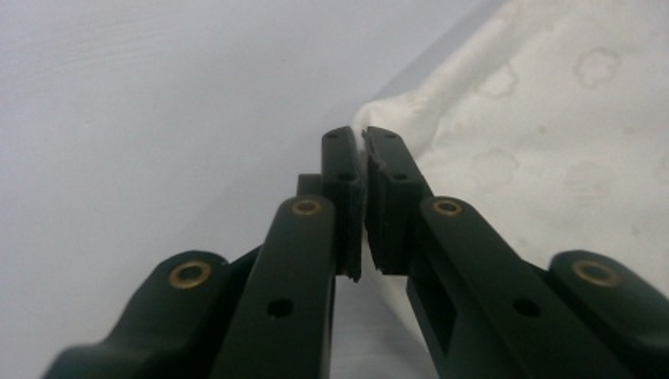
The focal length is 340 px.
Given the point at 133,63 and the point at 68,286, return the one closer to the camera. Answer: The point at 68,286 sits closer.
Could you check if the garment @ 545,142 is closer to the camera than 8 cm? Answer yes or no. Answer: No
If I'm looking through this camera, how far away is the point at 59,330? No need to be exact. Answer: Roughly 12 cm.
